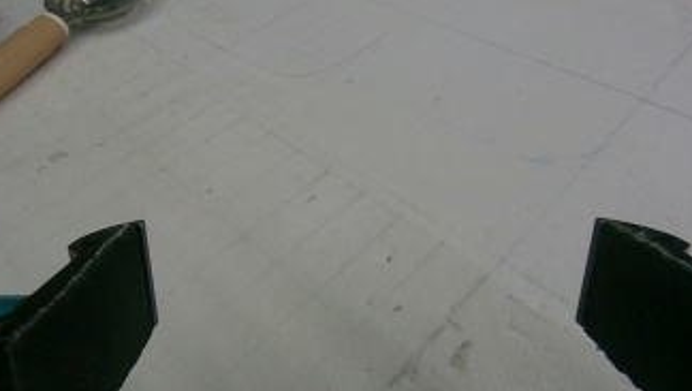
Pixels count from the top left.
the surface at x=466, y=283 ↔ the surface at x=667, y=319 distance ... 4 inches
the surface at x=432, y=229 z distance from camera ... 7 inches
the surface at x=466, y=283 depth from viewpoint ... 6 inches
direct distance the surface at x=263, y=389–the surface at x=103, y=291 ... 3 inches
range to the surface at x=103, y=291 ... 3 inches
